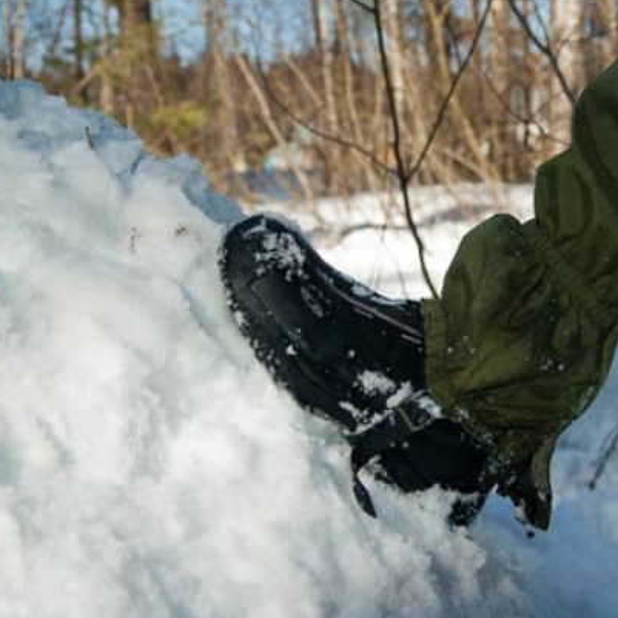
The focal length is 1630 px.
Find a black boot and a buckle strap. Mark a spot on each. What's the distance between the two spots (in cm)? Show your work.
Black boot: at (347, 361), depth ≈ 125.7 cm
Buckle strap: at (384, 443), depth ≈ 125.7 cm
Offset across the image ≈ 6.9 cm
Depth offset = 125.7 - 125.7 = 0.0 cm
Straight-line distance = sqrt(offset across the image^2 + depth offset^2) = sqrt(6.9^2 + 0.0^2) = 6.9 cm
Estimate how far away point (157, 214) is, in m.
1.286
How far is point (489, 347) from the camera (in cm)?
123.7
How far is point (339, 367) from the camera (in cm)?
125.6
